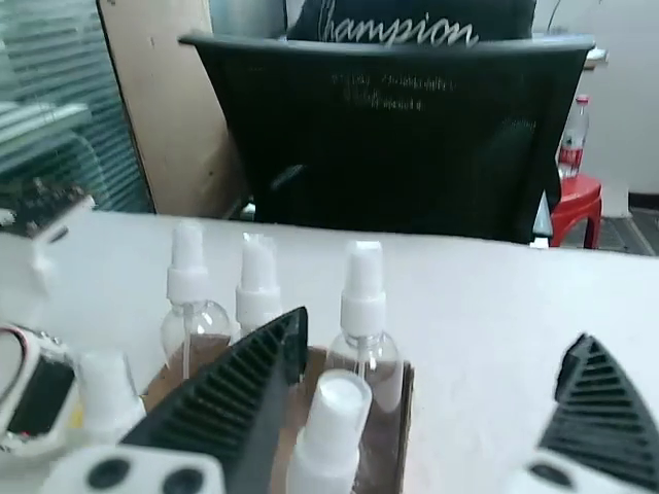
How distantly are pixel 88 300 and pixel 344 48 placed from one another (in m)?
0.35

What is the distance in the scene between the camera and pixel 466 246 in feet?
1.56

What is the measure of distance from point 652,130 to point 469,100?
5.914ft

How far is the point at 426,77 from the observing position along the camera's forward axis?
0.49 meters

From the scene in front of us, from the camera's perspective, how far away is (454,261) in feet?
1.49

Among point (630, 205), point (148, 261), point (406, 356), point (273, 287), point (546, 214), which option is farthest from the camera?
point (630, 205)

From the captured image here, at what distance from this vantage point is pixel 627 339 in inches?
13.95

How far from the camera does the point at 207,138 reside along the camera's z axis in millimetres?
1361

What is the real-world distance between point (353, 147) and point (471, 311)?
293mm

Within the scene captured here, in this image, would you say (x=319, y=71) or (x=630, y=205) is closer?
(x=319, y=71)

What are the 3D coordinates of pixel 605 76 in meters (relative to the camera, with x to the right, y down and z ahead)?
(1.096, -0.641, 1.822)

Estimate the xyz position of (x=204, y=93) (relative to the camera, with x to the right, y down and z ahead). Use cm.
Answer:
(-33.9, -42.1, 133.0)

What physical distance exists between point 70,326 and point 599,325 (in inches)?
17.57

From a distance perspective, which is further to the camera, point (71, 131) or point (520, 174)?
point (71, 131)

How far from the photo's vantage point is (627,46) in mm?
1757

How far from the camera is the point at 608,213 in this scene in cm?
197.7

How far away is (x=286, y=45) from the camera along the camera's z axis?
499 mm

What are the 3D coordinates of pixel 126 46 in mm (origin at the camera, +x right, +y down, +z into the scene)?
(-436, -430, 1037)

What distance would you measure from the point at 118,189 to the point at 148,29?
38.3cm

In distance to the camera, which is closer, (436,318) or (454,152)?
(436,318)

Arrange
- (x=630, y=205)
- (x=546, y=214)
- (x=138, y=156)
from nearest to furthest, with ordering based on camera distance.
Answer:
1. (x=546, y=214)
2. (x=138, y=156)
3. (x=630, y=205)

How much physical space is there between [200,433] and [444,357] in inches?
11.70

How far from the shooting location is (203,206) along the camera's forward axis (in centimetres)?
136.9
